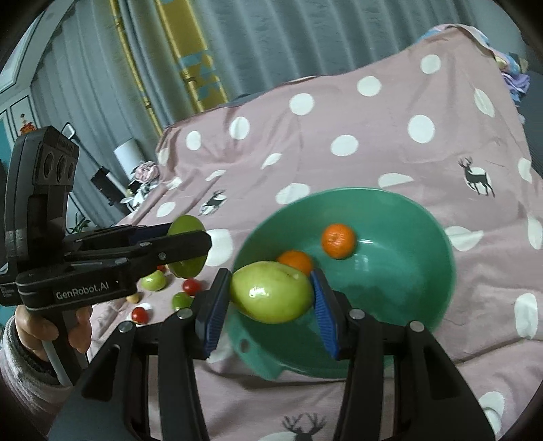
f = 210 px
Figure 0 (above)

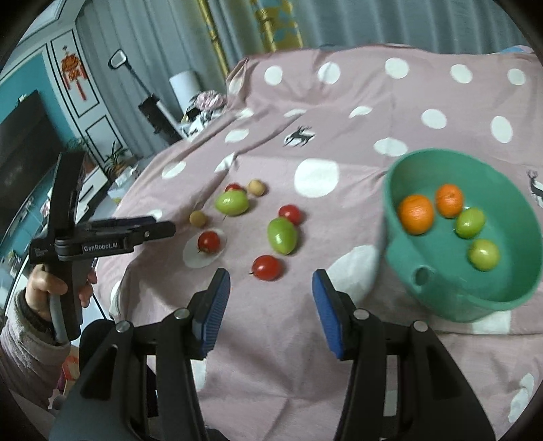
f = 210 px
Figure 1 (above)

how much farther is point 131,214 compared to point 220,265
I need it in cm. 15.1 centimetres
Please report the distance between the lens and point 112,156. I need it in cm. 177.4 centimetres
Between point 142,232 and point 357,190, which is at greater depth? point 357,190
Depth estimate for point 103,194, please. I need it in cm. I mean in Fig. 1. 162.6 centimetres
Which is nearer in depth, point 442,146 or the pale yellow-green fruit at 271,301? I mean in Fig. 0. the pale yellow-green fruit at 271,301
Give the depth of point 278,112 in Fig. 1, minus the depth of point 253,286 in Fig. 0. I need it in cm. 48.5 centimetres
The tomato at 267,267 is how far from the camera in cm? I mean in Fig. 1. 20.8 centimetres
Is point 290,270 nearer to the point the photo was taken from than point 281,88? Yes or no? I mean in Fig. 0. yes
